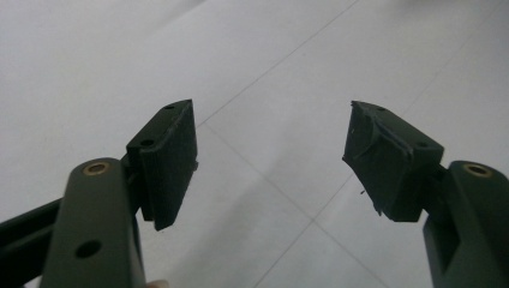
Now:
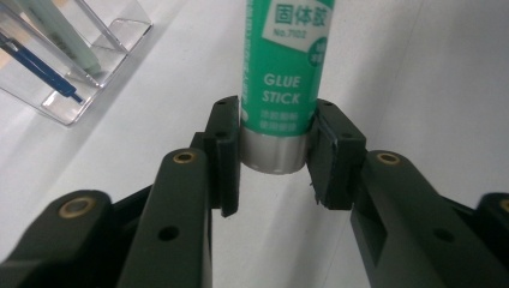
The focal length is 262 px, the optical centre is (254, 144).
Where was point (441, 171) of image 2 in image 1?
[495, 90]
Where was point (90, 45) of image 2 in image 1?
out of view
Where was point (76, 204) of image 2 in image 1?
on the gripper
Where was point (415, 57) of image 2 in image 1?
[498, 20]
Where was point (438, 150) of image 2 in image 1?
[497, 78]
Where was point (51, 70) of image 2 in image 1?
out of view
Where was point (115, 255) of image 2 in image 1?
on the gripper
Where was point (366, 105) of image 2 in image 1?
[449, 39]
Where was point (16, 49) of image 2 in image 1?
out of view
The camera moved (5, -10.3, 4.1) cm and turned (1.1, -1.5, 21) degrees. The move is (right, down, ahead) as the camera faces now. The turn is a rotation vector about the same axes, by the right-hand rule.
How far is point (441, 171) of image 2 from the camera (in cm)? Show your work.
In image 1: (495, 90)
Lens distortion: small
Corrected for the turn = (495, 90) rotated by (-1.1, 1.5, -21) degrees = (471, 9)
Parallax in y = 9 - 171 = -162 px
Pixels from centre = 9 - 144 = -135 px
Depth = (focal length * move down - pixels from centre * move ahead) / parallax = (262 * (-10.3) - (-135) * 4.1) / (-162) = (-2698.6 - (-553.5)) / (-162) = -2145.1 / (-162) = 13.2 cm
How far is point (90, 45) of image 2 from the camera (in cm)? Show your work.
In image 1: out of view, so can't triangulate
Depth by eye ~ 21.2 cm
